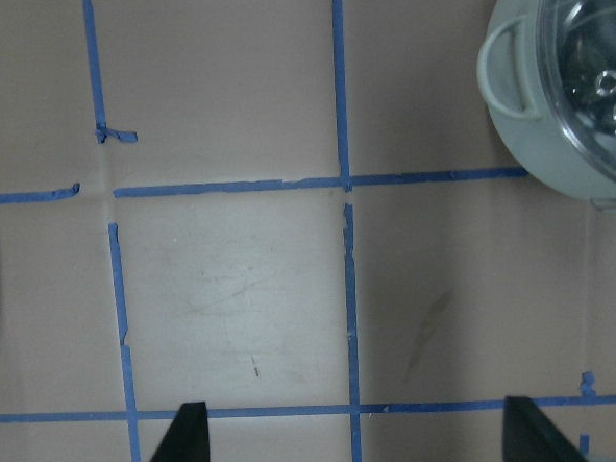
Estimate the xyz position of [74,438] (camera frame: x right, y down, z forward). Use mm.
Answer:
(-257, 229, 531)

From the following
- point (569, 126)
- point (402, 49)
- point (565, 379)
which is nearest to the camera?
point (569, 126)

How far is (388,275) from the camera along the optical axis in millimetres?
488

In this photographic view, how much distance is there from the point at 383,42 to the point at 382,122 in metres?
0.075

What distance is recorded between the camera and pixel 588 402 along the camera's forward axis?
1.618ft

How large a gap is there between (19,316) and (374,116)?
0.426 meters

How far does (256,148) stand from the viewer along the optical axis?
1.571ft

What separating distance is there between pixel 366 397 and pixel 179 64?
38.7 cm

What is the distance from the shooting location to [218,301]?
50.2 centimetres

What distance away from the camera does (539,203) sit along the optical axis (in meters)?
0.470

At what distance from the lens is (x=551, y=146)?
36.6 centimetres

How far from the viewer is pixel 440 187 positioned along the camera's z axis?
1.553 ft

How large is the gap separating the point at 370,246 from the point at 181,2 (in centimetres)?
29.8

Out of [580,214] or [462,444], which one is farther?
[462,444]

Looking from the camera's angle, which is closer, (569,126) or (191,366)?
(569,126)

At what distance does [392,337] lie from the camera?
49.6 cm

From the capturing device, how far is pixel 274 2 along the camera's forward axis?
45.9 cm

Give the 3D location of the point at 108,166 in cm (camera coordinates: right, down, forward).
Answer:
(-20.0, -6.5, 49.0)

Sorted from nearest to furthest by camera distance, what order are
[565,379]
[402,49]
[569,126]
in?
[569,126] → [402,49] → [565,379]

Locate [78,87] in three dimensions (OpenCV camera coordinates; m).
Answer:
(-0.226, -0.142, 0.481)

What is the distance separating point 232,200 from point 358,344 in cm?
19.6

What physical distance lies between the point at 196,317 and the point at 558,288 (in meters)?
0.370

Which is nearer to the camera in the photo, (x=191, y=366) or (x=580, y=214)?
(x=580, y=214)
